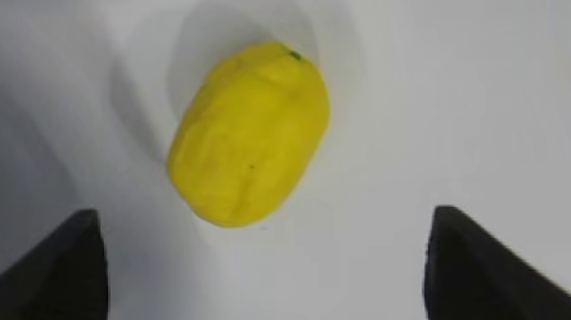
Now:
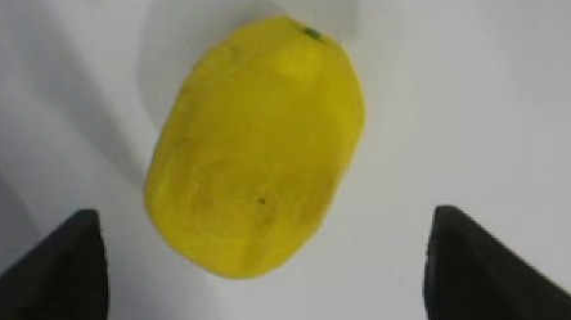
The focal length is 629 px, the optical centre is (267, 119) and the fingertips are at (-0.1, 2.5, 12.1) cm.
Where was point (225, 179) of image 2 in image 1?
[226, 149]
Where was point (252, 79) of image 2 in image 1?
[250, 82]
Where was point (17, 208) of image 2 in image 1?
[64, 178]
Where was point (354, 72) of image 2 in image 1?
[323, 83]
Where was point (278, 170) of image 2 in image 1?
[264, 145]
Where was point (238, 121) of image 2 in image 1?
[239, 109]
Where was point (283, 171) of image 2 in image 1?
[268, 147]
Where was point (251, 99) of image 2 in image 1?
[248, 95]
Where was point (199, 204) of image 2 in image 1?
[206, 166]
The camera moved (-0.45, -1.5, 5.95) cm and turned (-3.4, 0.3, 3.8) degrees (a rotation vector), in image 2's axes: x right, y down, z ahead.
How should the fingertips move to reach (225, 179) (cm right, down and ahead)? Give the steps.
Match in image 1: (226, 149)
Lens distortion: small
With the camera's turn undone = (226, 149) rotated by (3.4, -0.3, -3.8) degrees = (224, 114)
Parallax in y = 114 - 179 = -65 px
Pixels from centre = 114 - 119 = -5 px
Depth = (focal length × move down - pixels from centre × move ahead) / parallax = (629 × (-1.5) - (-5) × 5.95) / (-65) = (-943.5 - (-29.75)) / (-65) = -913.75 / (-65) = 14.1 cm
Right of the camera = (x - centre x) × depth / focal length = (225 - 267) × 14.1 / 629 = -0.9 cm
Down from the camera = (y - centre y) × depth / focal length = (179 - 119) × 14.1 / 629 = 1.3 cm
Offset = (right, down, depth) - fingertips = (-0.9, 1.3, 14.1) - (-0.1, 2.5, 12.1) = (-0.8, -1.2, 2.0) cm
Between the fingers? no
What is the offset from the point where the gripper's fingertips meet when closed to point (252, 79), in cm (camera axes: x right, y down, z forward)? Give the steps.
Match in image 1: (250, 82)
Lens distortion: small
With the camera's turn undone = (250, 82) rotated by (3.4, -0.3, -3.8) degrees = (243, 46)
Parallax in y = 46 - 79 = -33 px
Pixels from centre = 46 - 119 = -73 px
Depth = (focal length × move down - pixels from centre × move ahead) / parallax = (629 × (-1.5) - (-73) × 5.95) / (-33) = (-943.5 - (-434.35)) / (-33) = -509.15 / (-33) = 15.4 cm
Right of the camera = (x - centre x) × depth / focal length = (252 - 267) × 15.4 / 629 = -0.4 cm
Down from the camera = (y - centre y) × depth / focal length = (79 - 119) × 15.4 / 629 = -1.0 cm
Offset = (right, down, depth) - fingertips = (-0.4, -1.0, 15.4) - (-0.1, 2.5, 12.1) = (-0.3, -3.5, 3.3) cm
Between the fingers? no
